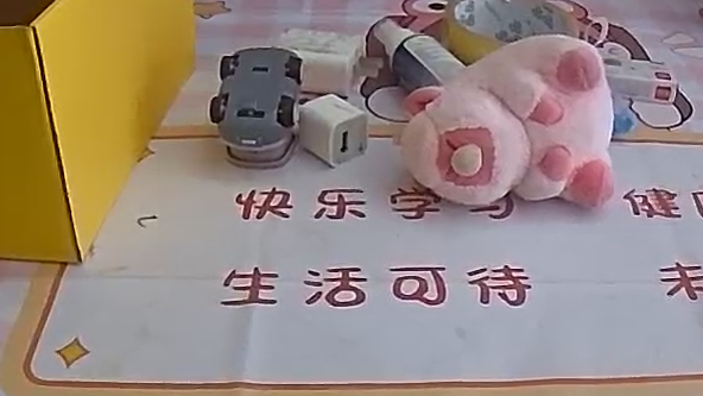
**checking depth order, the tube-shaped bottle near <418, 58> or the toy car near <258, 104> nearer the camera?**
The toy car

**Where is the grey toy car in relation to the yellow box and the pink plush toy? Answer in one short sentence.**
The grey toy car is between the yellow box and the pink plush toy.

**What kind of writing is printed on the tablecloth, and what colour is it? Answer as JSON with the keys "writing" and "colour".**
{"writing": "Chinese characters", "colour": "dark red"}

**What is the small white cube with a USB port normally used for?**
Charging electronic devices

**Width across the pink plush pig near <511, 139>, please.**
About 9.9 centimeters

